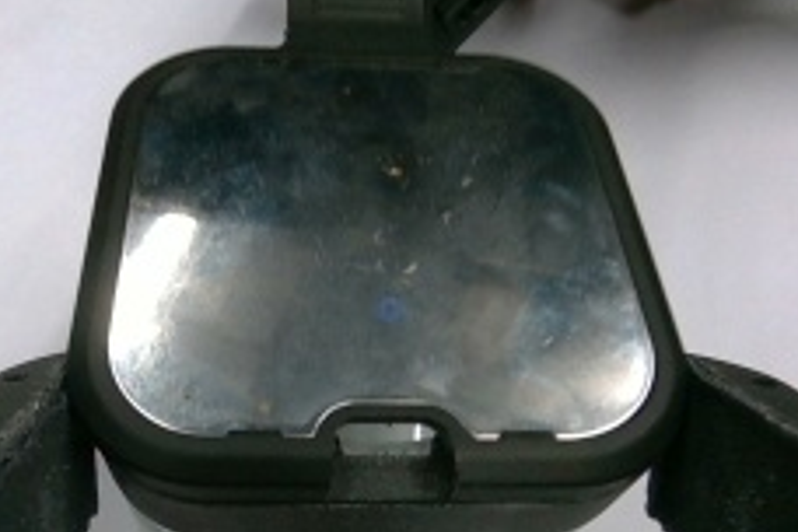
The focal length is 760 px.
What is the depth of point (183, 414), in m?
0.075
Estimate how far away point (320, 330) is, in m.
0.080
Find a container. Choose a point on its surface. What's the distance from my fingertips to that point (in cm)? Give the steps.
Where the fingertips would meet: at (372, 400), depth ≈ 11.4 cm
Container: at (376, 344), depth ≈ 8.0 cm
Forward = object depth − fingertip depth = 8.0 − 11.4 = -3.4 cm
Right of the fingertips ≈ -0.2 cm
Down from the fingertips ≈ -0.8 cm
Straight-line distance = √(forward² + right² + down²) = √((-3.4)² + (-0.2)² + (-0.8)²) = 3.5 cm
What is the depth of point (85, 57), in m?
0.252
